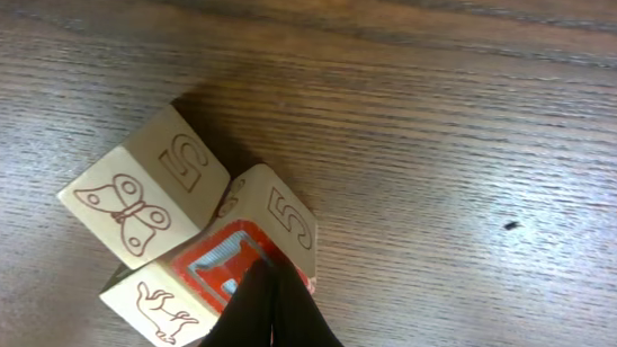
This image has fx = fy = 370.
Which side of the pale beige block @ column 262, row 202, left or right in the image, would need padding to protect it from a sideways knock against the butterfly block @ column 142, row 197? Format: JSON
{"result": "left"}

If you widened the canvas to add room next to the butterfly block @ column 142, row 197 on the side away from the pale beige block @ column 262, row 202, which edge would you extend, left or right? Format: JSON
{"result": "left"}

